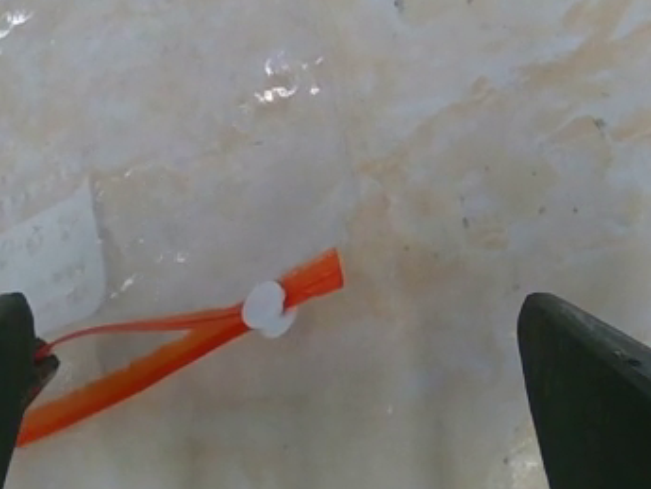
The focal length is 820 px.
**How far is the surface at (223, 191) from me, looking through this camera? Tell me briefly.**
12 in, roughly.

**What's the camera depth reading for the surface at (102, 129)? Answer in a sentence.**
It's 13 in away.

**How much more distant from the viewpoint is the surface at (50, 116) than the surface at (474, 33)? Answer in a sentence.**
The surface at (50, 116) sits 3 in further back.

